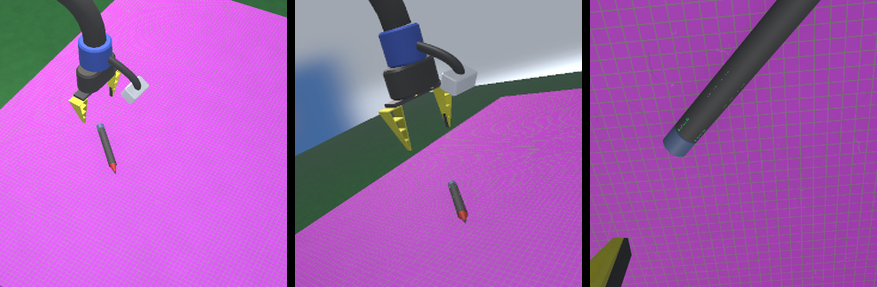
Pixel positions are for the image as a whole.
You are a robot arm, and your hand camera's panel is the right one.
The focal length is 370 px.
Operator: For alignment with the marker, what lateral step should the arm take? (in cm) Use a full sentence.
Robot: Centering the tool tip on the marker calls for a sideways translation of 1.2 centimeters left.
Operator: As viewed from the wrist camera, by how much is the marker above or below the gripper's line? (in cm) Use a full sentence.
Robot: The gripper's vertical error to the marker, expressed in its own frame, is 1.2 centimeters up.
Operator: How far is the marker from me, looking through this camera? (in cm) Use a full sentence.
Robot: The photo places the marker at a depth of 18.6 centimeters.
